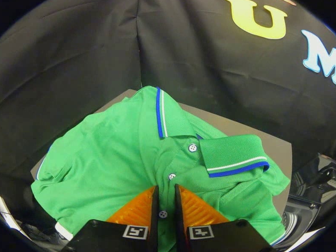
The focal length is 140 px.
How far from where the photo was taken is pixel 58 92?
47.4 cm

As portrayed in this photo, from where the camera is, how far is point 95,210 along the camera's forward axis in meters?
0.108

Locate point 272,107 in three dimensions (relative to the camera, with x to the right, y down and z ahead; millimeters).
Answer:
(561, -126, 599)

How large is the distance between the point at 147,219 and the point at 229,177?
9.2cm

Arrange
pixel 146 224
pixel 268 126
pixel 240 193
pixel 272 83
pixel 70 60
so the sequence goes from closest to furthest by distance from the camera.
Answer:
pixel 146 224
pixel 240 193
pixel 70 60
pixel 272 83
pixel 268 126

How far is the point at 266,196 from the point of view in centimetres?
10.2

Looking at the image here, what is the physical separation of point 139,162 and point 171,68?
2.319ft

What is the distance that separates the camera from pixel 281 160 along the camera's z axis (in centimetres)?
16.8

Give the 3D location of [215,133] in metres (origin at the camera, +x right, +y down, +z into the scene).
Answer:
(0.068, 0.012, 0.193)

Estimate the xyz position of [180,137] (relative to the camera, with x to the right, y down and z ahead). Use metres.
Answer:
(0.016, 0.015, 0.169)

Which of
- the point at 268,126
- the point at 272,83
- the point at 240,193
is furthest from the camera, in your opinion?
the point at 268,126

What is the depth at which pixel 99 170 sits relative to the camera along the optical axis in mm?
149

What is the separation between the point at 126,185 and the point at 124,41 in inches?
29.72

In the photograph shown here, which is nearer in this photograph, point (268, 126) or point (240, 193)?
point (240, 193)

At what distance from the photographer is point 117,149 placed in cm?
17.0

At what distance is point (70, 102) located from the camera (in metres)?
0.546

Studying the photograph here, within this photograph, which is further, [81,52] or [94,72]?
[94,72]

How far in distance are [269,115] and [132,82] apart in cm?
81.9

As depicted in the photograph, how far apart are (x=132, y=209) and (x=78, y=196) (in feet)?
0.277

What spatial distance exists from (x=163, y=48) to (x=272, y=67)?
1.867ft

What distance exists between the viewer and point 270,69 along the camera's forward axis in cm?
49.5

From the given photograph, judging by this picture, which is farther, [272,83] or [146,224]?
[272,83]

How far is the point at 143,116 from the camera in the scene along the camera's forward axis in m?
0.200
